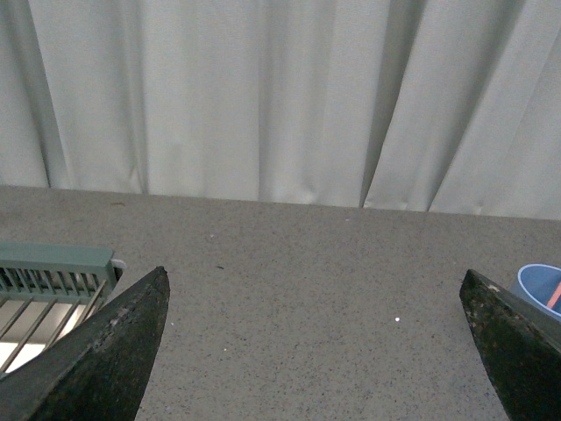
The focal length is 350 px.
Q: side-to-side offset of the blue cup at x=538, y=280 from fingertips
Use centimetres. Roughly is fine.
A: 28 centimetres to the right
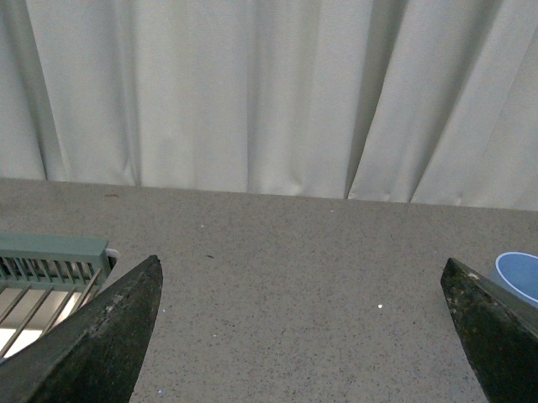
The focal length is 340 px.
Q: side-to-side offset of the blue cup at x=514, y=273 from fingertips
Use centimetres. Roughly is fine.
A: 28 centimetres to the right
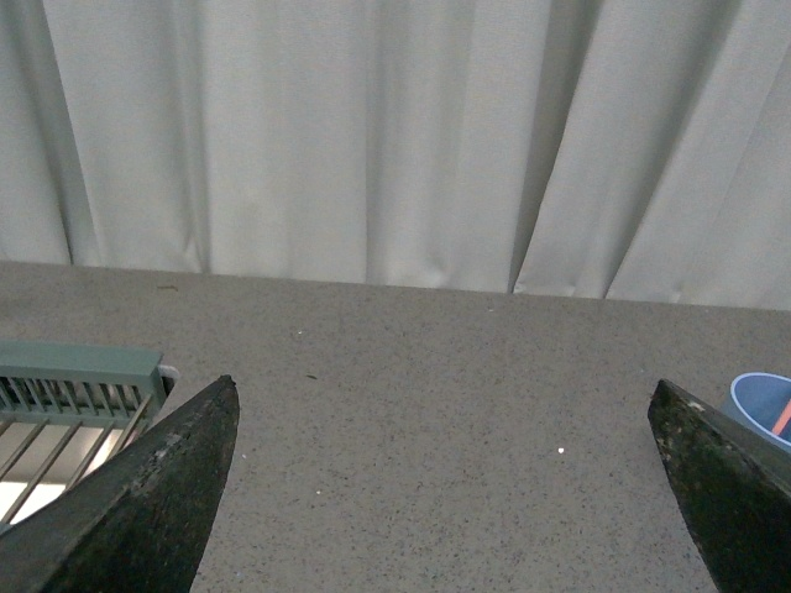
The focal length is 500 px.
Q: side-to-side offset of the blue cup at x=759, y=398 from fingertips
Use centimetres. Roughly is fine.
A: 28 centimetres to the right
